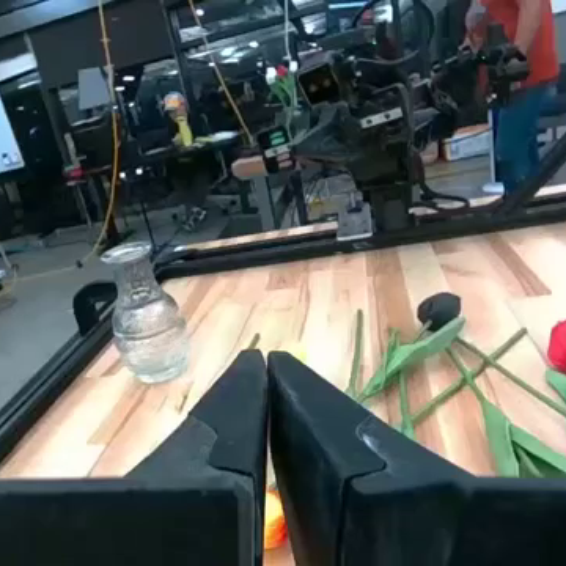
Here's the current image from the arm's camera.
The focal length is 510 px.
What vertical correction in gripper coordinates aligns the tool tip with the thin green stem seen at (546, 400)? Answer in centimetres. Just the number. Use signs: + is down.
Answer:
13.7
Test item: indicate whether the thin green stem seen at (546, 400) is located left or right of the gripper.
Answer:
right
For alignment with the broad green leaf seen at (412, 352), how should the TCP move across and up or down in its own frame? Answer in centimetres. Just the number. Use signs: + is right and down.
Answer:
(15.0, 13.8)
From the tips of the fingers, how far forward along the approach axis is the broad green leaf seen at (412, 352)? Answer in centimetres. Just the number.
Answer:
27.9
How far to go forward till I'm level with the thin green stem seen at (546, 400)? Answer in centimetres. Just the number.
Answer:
20.6
